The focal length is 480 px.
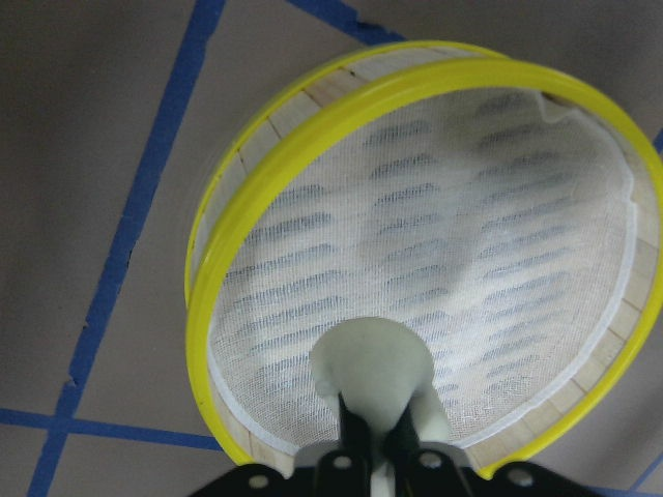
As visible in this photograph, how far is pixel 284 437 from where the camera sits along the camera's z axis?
0.240m

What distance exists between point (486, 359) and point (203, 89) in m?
0.195

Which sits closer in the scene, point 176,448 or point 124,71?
point 124,71

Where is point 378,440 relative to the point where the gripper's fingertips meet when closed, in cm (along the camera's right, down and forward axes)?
(0.0, -0.4, -2.6)

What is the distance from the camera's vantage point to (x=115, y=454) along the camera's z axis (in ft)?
0.863

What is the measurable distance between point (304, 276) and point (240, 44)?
9.7 centimetres

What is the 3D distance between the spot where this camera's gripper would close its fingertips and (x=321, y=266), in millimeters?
72

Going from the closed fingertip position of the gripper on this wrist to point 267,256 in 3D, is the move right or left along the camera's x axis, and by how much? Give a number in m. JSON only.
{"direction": "left", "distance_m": 0.040}

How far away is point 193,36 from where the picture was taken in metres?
0.181

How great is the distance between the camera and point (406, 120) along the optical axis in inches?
7.32

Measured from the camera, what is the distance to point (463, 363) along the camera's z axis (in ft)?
0.845

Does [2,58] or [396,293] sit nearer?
[2,58]

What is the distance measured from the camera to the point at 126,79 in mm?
182

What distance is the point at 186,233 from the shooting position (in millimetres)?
215

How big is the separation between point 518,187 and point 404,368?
0.360ft

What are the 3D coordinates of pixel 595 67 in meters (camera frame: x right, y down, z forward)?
(0.124, -0.086, 0.228)

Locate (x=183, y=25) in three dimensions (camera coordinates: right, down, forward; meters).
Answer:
(-0.057, -0.083, 0.179)

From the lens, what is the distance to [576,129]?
201 millimetres

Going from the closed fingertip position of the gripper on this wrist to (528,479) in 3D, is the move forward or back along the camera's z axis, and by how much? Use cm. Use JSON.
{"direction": "back", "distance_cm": 5.7}

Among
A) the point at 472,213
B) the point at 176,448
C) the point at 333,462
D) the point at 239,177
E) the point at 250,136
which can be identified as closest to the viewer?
the point at 333,462

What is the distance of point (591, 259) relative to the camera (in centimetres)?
23.6

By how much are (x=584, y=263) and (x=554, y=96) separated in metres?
0.097

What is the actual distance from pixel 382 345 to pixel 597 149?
0.133 meters

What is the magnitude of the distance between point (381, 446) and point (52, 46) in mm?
177

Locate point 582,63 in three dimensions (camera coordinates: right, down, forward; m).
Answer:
(0.116, -0.087, 0.225)

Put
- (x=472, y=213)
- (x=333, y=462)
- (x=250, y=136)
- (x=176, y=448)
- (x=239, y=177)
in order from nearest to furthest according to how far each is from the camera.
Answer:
1. (x=333, y=462)
2. (x=239, y=177)
3. (x=250, y=136)
4. (x=472, y=213)
5. (x=176, y=448)
